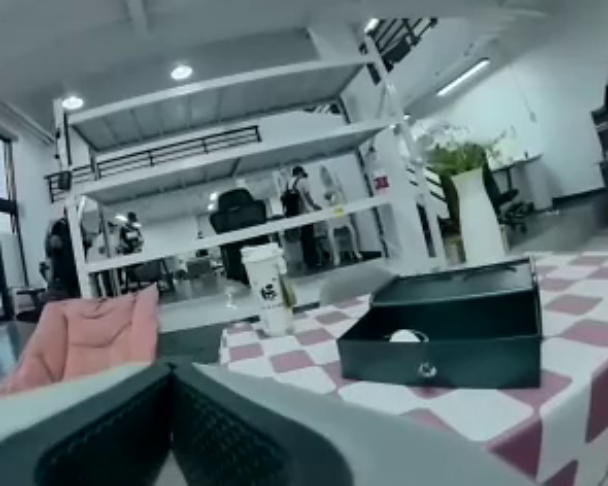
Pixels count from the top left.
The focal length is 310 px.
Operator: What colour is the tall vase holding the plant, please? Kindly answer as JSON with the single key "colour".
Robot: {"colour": "white"}
Operator: What's the z-distance of the point at 91,62 from the camera in m?
Robot: 1.84 meters
Operator: Give me the range from the camera to the box at 442,332. I need it in m.
Robot: 0.49 meters
Operator: How far does the point at 167,36 lie from the point of view of this shot in m?
Robot: 2.03 meters
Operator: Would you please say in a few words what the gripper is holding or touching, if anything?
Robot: Nothing
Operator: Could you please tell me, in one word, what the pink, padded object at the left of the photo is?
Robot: Chair
Operator: Judge whether the point at 442,334 lies more than 0.6 meters away from the camera. (yes/no)
Robot: No
